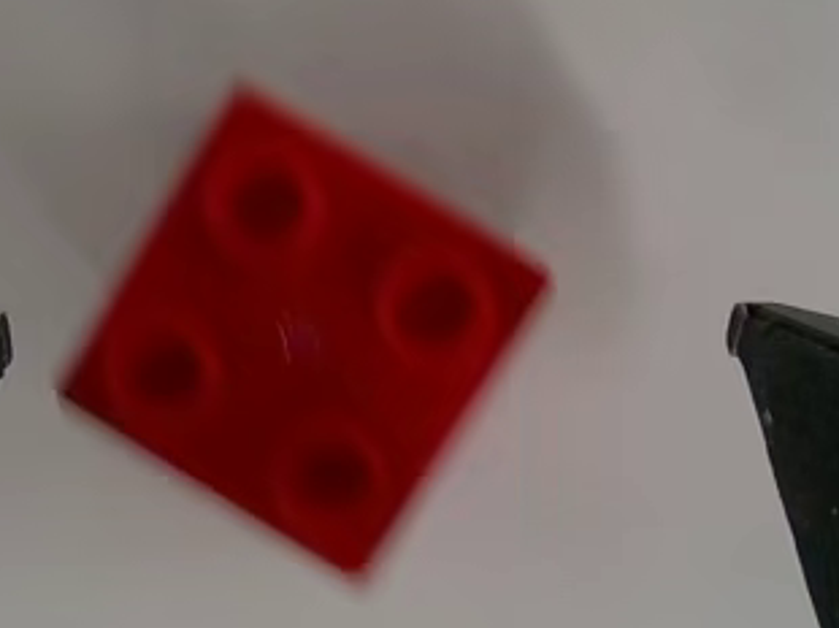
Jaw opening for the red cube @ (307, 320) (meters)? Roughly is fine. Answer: 0.03m.
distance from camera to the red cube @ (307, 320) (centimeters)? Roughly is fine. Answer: 10cm.
